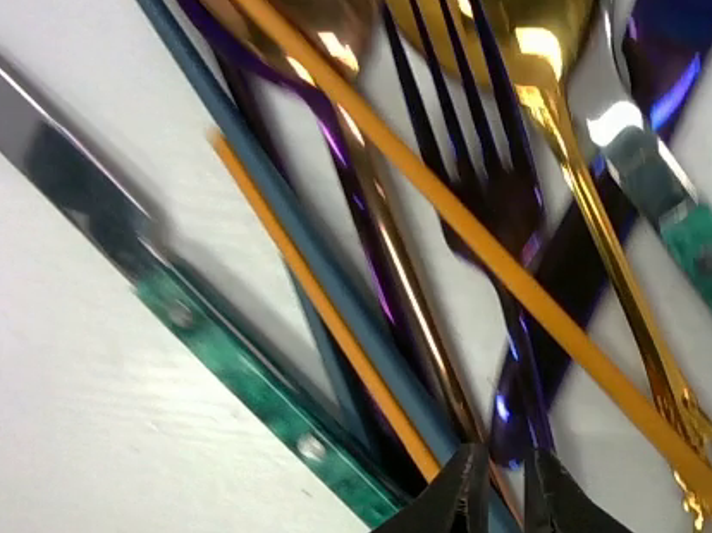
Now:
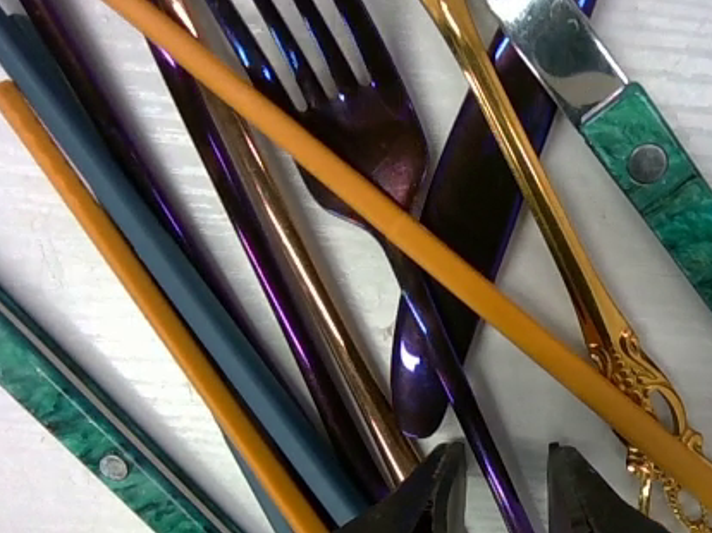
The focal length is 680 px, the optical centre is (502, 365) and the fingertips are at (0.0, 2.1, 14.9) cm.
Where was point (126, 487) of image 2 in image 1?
[322, 465]
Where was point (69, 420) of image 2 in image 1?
[275, 409]
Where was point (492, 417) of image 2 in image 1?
[571, 461]
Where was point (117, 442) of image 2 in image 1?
[315, 427]
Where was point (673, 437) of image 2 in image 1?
out of view
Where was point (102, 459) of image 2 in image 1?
[303, 442]
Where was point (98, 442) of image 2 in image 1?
[299, 427]
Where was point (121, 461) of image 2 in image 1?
[319, 443]
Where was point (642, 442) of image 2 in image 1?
[694, 483]
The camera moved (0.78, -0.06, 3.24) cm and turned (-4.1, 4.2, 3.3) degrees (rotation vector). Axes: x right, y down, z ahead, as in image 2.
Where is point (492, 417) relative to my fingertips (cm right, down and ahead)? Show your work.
Match in image 1: (571, 461)
Lens distortion: small
Corrected for the turn = (571, 461) rotated by (4.1, -4.2, -3.3) degrees = (525, 409)
Parallax in x = 525 - 492 = 33 px
Pixels from centre = 525 - 502 = 23 px
Depth = (focal length * move right - pixels from centre * move ahead) / parallax = (680 * 0.78 - 23 * 3.24) / 33 = (530.4 - 74.52) / 33 = 455.88 / 33 = 13.8 cm
Right of the camera = (x - centre x) * depth / focal length = (492 - 502) * 13.8 / 680 = -0.2 cm
Down from the camera = (y - centre y) * depth / focal length = (417 - 365) * 13.8 / 680 = 1.1 cm
From the fingertips = (right, down, depth) - fingertips = (-0.2, 1.1, 13.8) - (0.0, 2.1, 14.9) = (-0.2, -1.0, -1.1) cm
Between the fingers? maybe
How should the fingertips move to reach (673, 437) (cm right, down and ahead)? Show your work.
Match in image 1: out of view, so can't triangulate
Depth ~ 13.3 cm
Right of the camera = (x - centre x) * depth / focal length = (673 - 502) * 13.3 / 680 = 3.3 cm
Down from the camera = (y - centre y) * depth / focal length = (437 - 365) * 13.3 / 680 = 1.4 cm
From the fingertips = (right, down, depth) - fingertips = (3.3, 1.4, 13.3) - (0.0, 2.1, 14.9) = (3.3, -0.7, -1.6) cm
Between the fingers? maybe
